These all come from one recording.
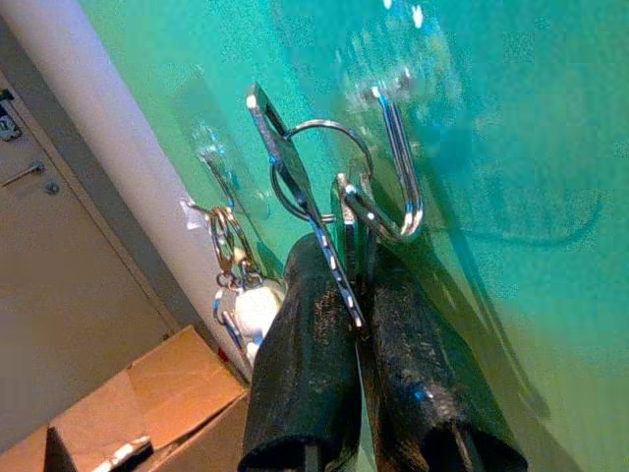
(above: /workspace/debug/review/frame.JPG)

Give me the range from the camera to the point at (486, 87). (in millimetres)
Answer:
62 millimetres
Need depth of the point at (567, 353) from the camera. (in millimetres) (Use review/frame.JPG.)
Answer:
79 millimetres
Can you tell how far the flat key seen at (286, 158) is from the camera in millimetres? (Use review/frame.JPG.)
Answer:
76 millimetres
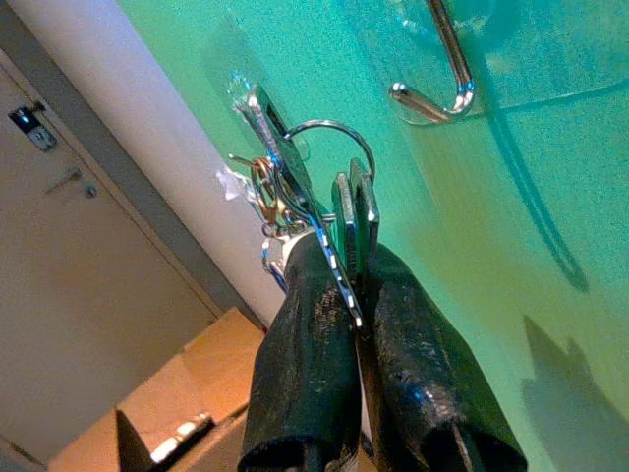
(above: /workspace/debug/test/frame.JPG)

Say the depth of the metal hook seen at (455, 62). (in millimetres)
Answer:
86 millimetres
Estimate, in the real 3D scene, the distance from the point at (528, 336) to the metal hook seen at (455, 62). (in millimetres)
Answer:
91 millimetres
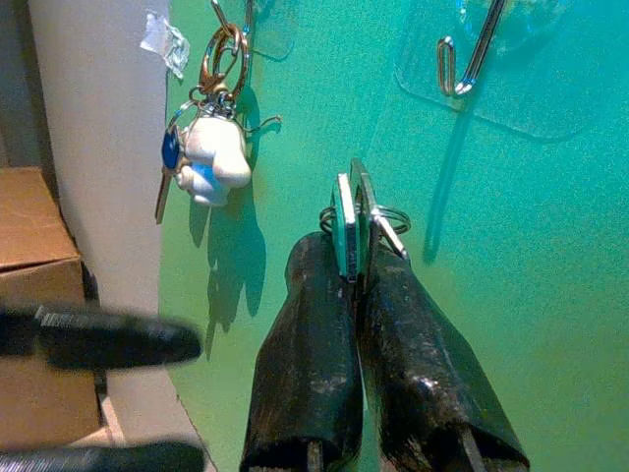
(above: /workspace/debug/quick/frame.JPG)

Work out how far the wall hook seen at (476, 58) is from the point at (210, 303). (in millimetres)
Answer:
194 millimetres
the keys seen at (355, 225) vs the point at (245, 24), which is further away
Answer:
The point at (245, 24)
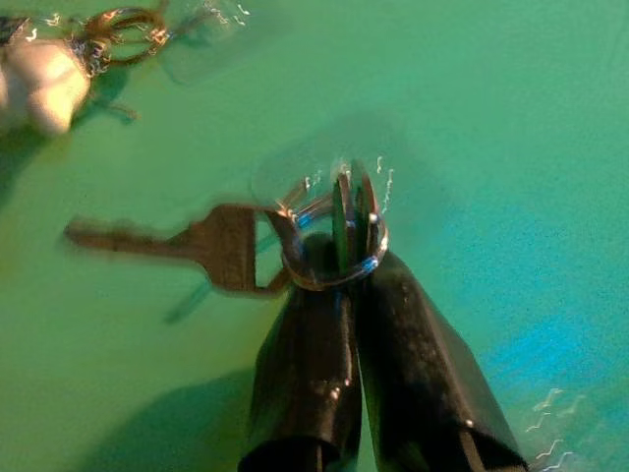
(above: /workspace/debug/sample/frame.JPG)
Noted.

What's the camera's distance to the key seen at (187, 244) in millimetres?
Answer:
99 millimetres
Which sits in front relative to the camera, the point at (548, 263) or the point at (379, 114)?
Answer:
The point at (548, 263)
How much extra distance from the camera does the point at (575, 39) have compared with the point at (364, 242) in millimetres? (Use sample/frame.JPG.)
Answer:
72 millimetres
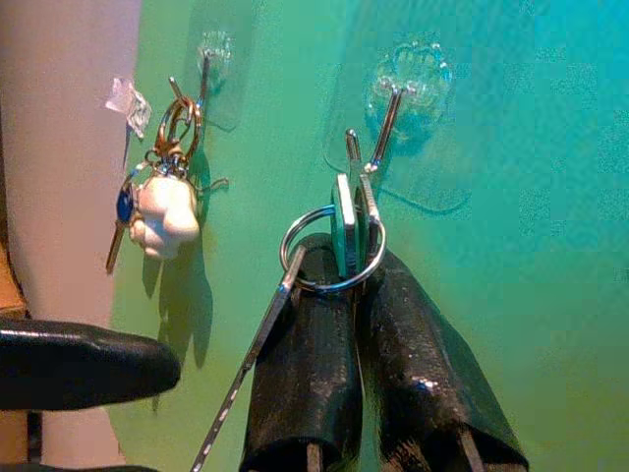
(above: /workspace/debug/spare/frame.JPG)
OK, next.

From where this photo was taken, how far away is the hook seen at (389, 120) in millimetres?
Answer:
117 millimetres
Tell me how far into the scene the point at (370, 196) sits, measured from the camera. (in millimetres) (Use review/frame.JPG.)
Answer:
85 millimetres
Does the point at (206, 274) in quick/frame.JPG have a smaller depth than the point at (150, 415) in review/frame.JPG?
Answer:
Yes
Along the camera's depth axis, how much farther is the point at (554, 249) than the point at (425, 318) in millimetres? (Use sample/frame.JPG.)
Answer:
54 millimetres
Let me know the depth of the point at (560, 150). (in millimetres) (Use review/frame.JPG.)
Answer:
59 millimetres
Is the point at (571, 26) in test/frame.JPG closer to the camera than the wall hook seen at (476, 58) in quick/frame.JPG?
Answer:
Yes
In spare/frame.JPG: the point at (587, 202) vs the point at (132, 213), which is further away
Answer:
The point at (132, 213)
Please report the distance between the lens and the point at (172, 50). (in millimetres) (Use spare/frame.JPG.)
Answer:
208 millimetres
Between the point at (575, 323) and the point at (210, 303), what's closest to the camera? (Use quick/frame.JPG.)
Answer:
The point at (575, 323)
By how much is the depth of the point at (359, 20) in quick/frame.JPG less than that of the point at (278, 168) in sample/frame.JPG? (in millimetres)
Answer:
23 millimetres
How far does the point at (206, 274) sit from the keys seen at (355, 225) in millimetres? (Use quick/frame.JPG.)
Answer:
176 millimetres
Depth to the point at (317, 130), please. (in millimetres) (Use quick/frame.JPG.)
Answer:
146 millimetres
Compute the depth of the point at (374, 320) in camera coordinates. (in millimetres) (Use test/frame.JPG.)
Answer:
71 millimetres
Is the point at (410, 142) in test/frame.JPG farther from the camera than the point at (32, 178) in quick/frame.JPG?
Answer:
No
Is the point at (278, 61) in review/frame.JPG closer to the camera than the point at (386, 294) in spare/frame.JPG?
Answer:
No
